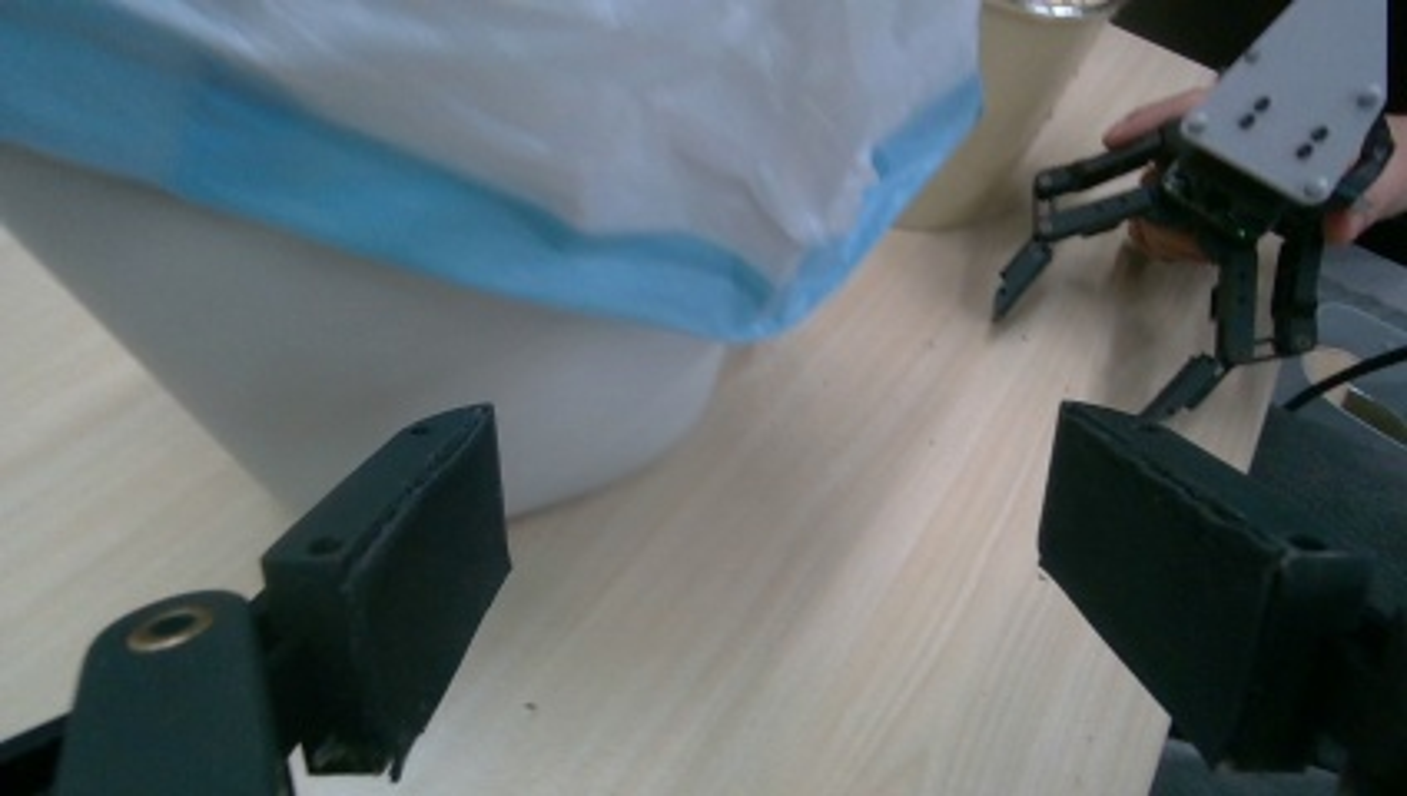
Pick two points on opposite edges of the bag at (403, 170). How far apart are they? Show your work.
Real size ≈ 18.0 cm
Endpoints: (104, 170), (934, 170)
Size in pixels = 934 - 104 = 830 px
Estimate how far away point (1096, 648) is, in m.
0.27
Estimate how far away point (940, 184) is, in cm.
36.7
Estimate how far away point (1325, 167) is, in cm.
25.5
